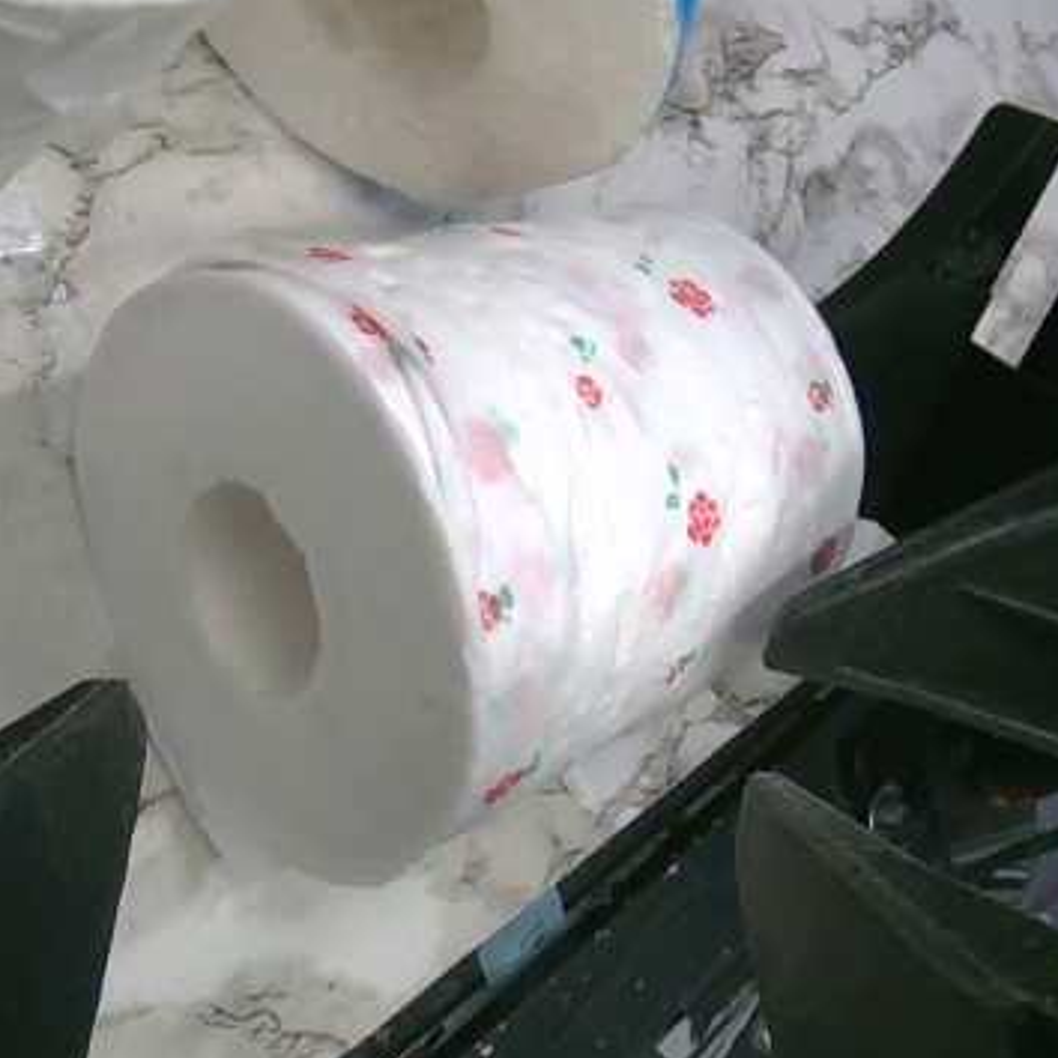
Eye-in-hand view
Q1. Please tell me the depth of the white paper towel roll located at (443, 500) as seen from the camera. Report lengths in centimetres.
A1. About 16.1 cm from the camera.

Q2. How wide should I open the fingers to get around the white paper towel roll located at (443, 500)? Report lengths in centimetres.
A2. 8.9 cm

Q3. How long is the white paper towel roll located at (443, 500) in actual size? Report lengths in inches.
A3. Maybe 6.0 in.

